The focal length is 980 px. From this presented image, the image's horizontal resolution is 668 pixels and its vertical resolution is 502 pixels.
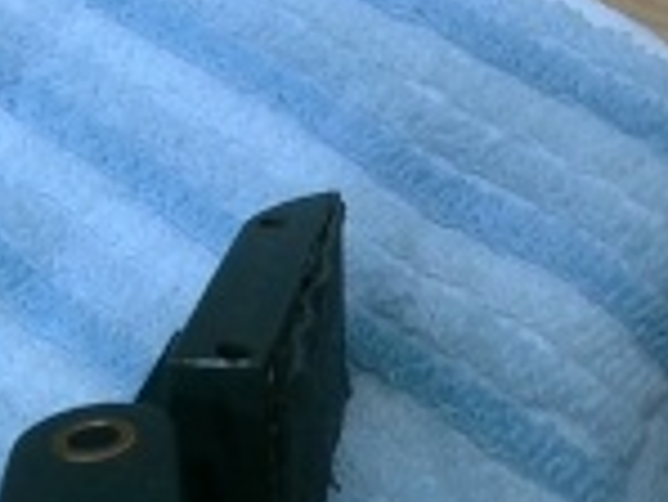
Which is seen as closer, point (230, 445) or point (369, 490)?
point (230, 445)

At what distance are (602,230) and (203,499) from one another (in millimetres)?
51

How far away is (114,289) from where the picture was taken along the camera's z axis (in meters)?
0.111

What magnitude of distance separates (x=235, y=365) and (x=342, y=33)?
0.062 meters

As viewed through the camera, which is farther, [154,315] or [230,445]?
[154,315]

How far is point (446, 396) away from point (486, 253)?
0.016m

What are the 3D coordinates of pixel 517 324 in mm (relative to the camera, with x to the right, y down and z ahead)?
(19, 7, 97)

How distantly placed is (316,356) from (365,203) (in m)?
0.032

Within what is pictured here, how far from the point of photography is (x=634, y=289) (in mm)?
97

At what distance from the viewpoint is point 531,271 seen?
99 mm

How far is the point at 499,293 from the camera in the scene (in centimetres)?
9.9

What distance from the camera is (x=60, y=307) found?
0.366 ft

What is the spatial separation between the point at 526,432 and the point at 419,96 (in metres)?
0.040

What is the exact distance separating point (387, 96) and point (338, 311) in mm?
32

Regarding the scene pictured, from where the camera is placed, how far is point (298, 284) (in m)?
0.077

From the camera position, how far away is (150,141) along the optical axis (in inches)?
4.67

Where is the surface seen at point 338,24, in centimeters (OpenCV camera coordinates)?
(0.1, -2.8, 11.9)

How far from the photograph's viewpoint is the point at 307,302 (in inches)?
3.03

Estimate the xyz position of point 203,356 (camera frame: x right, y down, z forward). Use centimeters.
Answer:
(-0.8, 0.7, 6.7)

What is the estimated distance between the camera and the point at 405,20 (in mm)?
116

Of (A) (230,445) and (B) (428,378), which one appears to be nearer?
(A) (230,445)
